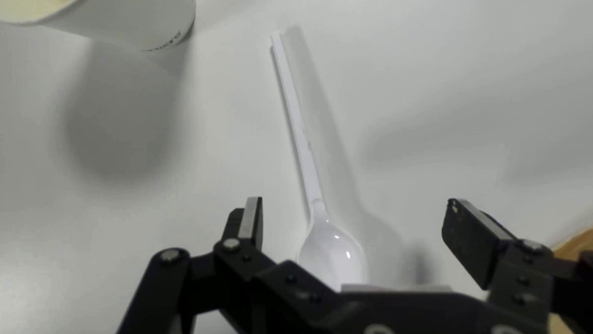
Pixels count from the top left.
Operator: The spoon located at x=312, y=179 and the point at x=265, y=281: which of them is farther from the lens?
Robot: the spoon located at x=312, y=179
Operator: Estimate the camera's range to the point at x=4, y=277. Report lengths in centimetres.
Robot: about 21.8 cm
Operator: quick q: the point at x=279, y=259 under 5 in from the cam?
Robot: no
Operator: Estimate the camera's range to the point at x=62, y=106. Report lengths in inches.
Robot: about 8.1 in
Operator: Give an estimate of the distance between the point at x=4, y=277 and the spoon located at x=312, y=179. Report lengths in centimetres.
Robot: about 21.4 cm
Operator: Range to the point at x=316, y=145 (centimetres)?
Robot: about 19.5 cm
